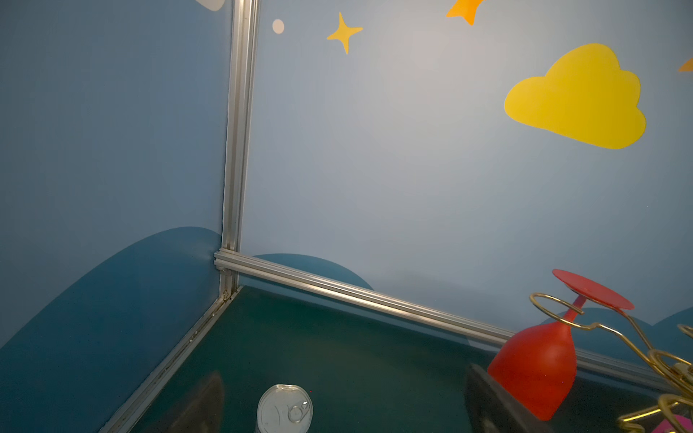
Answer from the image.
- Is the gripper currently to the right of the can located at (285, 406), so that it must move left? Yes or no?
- yes
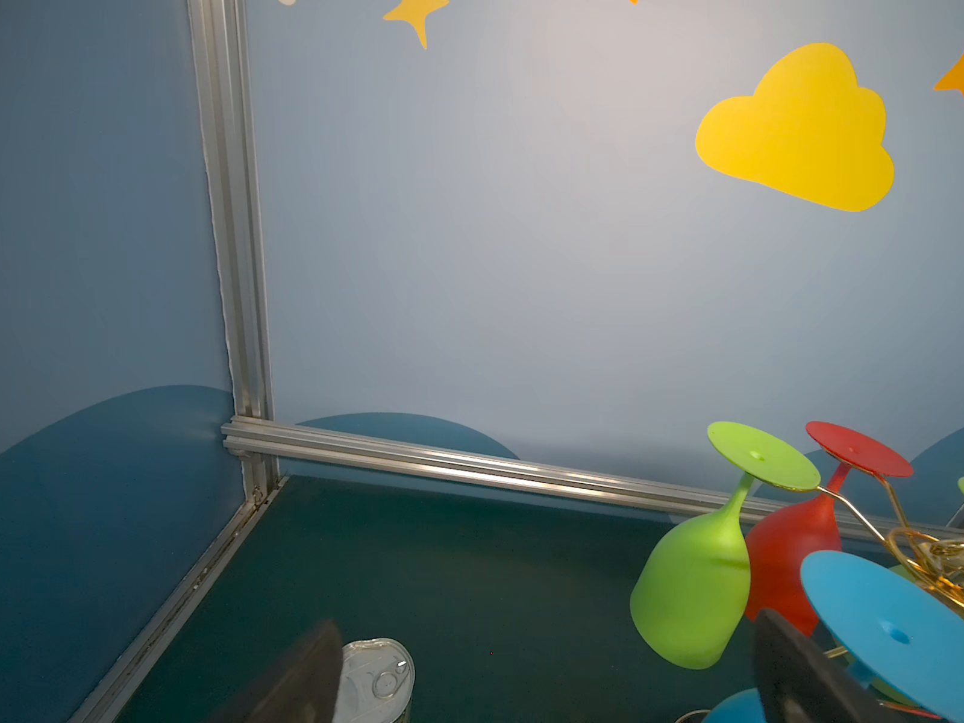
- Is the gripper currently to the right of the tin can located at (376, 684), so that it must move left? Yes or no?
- yes
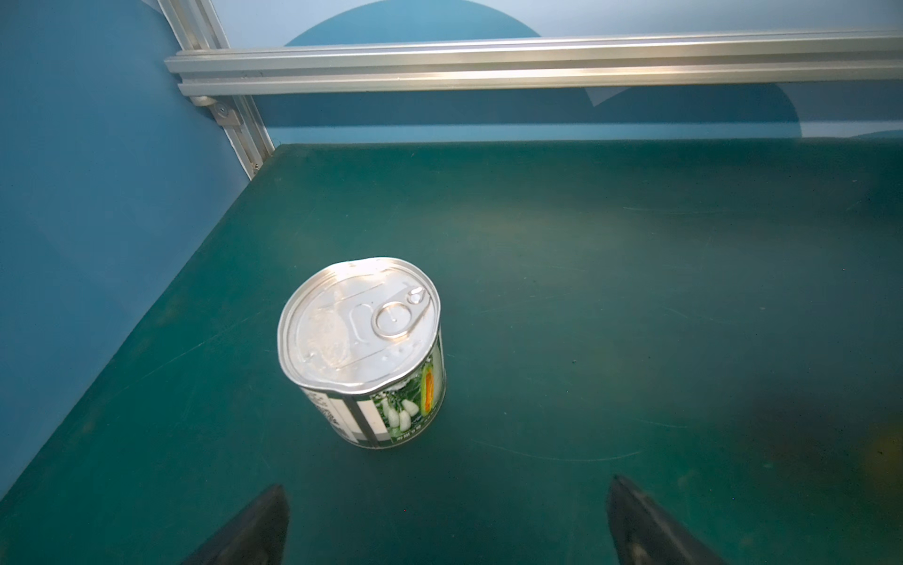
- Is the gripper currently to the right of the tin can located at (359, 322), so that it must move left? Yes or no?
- yes
